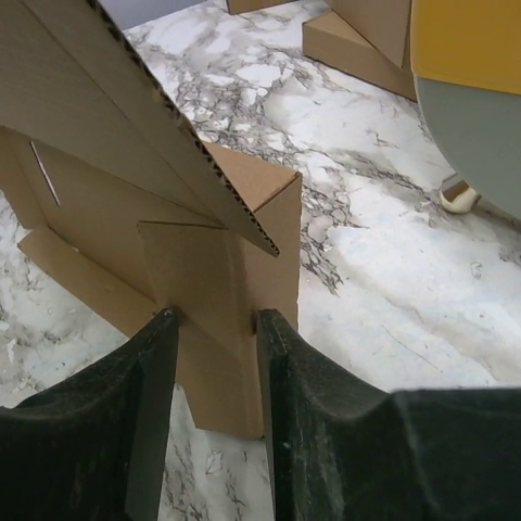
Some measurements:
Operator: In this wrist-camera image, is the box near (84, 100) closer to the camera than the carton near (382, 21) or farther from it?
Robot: Closer
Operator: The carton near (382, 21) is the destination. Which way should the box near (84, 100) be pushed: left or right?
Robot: Right
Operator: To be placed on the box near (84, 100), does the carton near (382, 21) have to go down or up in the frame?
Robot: Down
